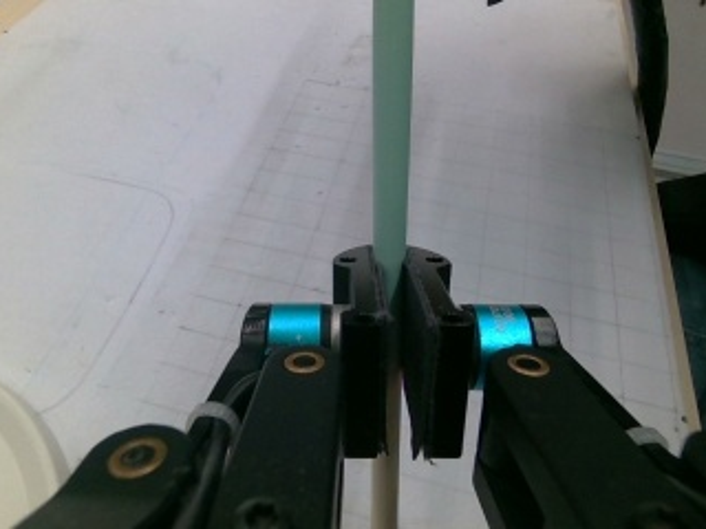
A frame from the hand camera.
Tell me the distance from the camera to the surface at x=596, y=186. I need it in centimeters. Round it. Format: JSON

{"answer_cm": 31}

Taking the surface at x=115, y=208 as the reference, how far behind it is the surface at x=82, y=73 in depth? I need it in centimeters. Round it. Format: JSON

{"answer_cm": 7}

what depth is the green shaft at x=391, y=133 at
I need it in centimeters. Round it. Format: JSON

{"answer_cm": 9}

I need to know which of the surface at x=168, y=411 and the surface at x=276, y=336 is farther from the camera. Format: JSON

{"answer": "surface at x=168, y=411"}

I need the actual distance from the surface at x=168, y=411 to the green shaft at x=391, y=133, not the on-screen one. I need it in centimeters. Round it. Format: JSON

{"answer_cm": 18}

